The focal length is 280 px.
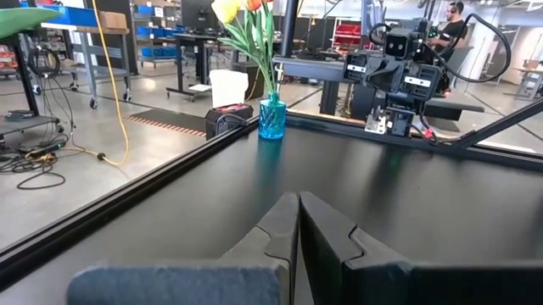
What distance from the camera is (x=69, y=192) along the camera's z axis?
182.1 centimetres

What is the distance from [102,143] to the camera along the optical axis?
2.573 metres

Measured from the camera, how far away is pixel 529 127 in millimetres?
4034

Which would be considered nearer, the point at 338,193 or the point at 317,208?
the point at 317,208

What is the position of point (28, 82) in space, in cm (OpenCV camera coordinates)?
(-239.5, -70.8, 265.3)

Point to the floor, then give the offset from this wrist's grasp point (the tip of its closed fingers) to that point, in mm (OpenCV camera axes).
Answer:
[89, 188], offset (-1285, 212, 1773)

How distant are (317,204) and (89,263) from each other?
29.9 cm

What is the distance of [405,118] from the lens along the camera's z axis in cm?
68.3

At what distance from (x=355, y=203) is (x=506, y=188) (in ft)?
1.062

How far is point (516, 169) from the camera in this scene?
0.601 m

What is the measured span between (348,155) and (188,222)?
0.377 meters

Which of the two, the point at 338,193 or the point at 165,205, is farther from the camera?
the point at 338,193

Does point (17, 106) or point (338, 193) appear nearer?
point (338, 193)

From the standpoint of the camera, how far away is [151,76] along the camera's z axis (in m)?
5.380

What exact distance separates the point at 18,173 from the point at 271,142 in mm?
2310

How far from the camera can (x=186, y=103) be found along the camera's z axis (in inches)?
156.77

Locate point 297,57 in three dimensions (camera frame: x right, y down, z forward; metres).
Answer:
(0.100, -0.417, 1.169)

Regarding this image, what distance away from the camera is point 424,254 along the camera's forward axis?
330 millimetres
